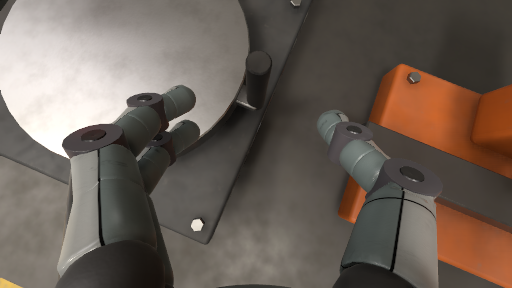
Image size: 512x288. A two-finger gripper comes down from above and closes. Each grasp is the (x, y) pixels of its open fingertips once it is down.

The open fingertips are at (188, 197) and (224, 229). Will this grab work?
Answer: No

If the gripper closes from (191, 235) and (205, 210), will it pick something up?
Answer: No

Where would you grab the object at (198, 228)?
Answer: [[189, 210], [208, 237]]

